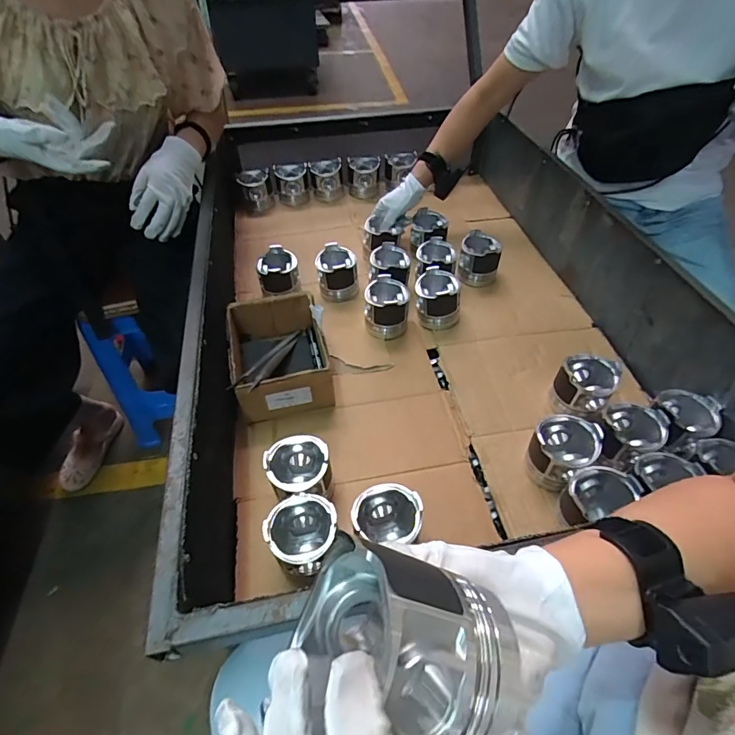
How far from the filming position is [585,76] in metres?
0.864

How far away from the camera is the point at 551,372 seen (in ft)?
2.616

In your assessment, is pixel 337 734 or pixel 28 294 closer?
pixel 337 734

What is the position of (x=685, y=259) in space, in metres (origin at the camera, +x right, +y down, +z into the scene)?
(0.705, -0.240, 0.962)

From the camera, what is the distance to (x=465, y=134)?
3.631ft

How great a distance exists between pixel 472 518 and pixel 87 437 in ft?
3.568

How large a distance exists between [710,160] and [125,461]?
5.304 feet

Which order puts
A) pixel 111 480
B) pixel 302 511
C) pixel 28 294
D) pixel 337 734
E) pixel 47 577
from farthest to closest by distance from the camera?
pixel 111 480
pixel 47 577
pixel 28 294
pixel 302 511
pixel 337 734

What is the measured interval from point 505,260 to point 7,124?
934 mm

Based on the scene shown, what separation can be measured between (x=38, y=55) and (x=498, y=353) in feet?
2.863

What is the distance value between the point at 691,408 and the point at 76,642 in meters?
1.283

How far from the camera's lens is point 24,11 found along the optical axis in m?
0.614

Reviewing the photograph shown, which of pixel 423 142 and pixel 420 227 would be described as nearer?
pixel 420 227

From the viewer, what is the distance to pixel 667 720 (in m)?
0.298

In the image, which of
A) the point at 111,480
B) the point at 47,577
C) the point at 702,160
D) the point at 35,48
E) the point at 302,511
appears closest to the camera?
the point at 302,511

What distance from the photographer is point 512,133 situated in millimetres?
1136

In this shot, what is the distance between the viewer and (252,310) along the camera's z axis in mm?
775

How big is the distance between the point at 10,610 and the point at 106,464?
0.381 m

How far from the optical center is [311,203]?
1205 mm

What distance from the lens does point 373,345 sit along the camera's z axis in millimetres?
823

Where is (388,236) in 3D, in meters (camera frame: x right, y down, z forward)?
(0.046, -0.285, 0.946)

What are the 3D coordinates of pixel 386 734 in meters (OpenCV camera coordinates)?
(0.006, 0.123, 0.145)

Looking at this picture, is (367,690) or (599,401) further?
(599,401)
